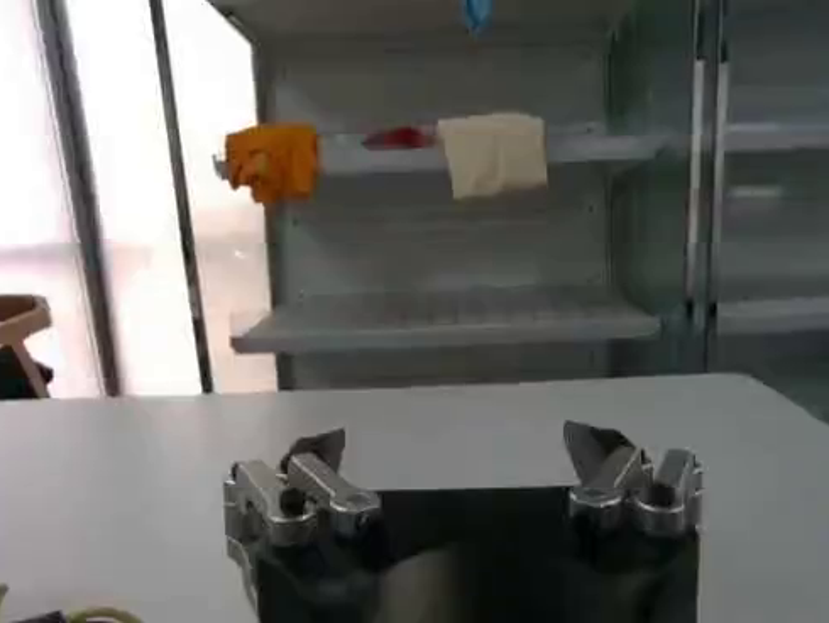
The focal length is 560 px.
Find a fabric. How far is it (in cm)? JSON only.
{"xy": [493, 143], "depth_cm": 109.3}
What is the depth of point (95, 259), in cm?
179.9
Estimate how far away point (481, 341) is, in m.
1.174
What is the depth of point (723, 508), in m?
0.366
